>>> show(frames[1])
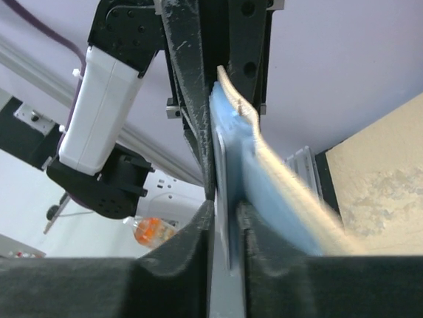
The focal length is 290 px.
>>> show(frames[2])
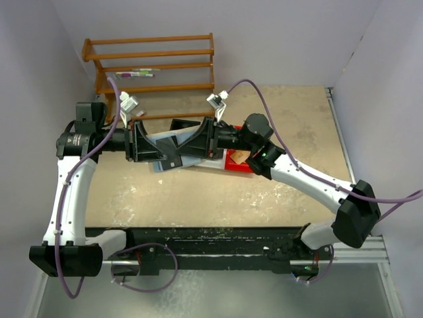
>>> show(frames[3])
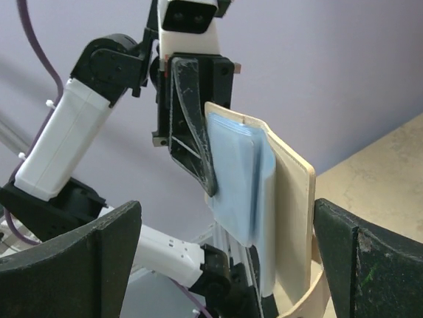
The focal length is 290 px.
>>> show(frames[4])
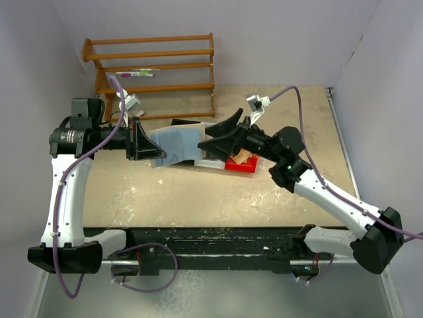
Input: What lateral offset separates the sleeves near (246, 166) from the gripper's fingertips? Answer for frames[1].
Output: 0.9 centimetres right
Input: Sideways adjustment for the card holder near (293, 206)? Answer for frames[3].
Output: 3.6 centimetres right
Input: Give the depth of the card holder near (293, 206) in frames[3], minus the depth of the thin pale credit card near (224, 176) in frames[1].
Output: 2.5 centimetres
